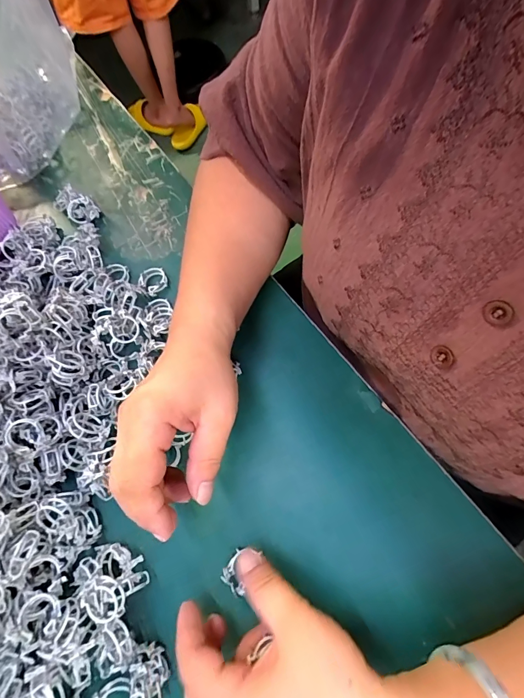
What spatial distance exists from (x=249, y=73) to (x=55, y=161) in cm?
28.5

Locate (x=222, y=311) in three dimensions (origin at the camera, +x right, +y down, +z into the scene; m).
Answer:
(-0.028, -0.026, 0.248)

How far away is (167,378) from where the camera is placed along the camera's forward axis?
0.210 m

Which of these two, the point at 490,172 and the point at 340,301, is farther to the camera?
the point at 340,301

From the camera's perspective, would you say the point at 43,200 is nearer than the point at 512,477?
No

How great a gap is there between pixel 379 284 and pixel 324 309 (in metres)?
0.059

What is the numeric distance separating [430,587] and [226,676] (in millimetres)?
153

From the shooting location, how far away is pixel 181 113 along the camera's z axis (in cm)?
134.8

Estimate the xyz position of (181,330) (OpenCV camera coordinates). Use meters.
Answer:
(-0.055, -0.013, 0.242)

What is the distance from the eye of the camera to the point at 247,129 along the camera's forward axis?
270 mm

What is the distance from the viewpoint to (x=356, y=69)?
172 millimetres

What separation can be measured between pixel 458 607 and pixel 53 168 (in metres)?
0.572

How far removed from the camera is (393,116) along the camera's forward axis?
17.3cm

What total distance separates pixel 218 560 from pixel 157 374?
0.161 metres

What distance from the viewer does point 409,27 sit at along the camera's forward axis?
0.511ft

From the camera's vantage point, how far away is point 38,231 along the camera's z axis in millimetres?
363

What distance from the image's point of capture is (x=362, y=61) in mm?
169

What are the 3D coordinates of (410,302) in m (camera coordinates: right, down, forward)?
(0.084, -0.026, 0.202)

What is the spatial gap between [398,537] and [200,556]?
0.151 metres

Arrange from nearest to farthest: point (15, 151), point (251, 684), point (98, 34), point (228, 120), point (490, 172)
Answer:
point (490, 172) → point (251, 684) → point (228, 120) → point (15, 151) → point (98, 34)

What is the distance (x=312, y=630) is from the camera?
188 mm

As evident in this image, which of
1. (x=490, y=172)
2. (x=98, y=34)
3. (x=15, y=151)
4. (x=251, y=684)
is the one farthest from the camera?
(x=98, y=34)

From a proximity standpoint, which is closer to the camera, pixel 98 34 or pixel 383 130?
pixel 383 130
